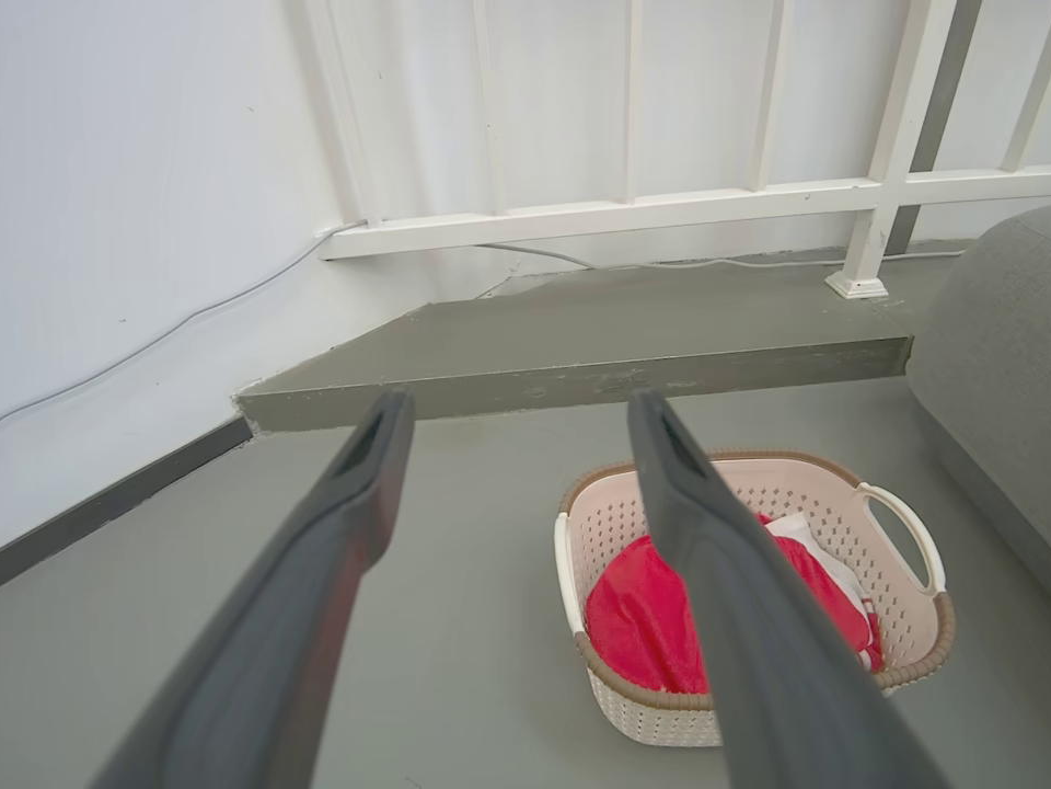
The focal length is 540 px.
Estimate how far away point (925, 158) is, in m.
0.932
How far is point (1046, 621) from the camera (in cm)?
48.1
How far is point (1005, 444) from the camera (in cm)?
48.4
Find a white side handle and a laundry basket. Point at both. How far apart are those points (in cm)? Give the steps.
White side handle: pixel (559, 529), depth ≈ 46.0 cm
Laundry basket: pixel (783, 483), depth ≈ 53.5 cm
Difference across the image ≈ 23.5 cm
Depth difference = 53.5 - 46.0 = 7.5 cm
Distance = sqrt(difference across the image^2 + depth difference^2) = sqrt(23.5^2 + 7.5^2) = 24.7 cm
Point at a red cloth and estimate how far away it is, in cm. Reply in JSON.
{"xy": [642, 631], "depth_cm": 47.9}
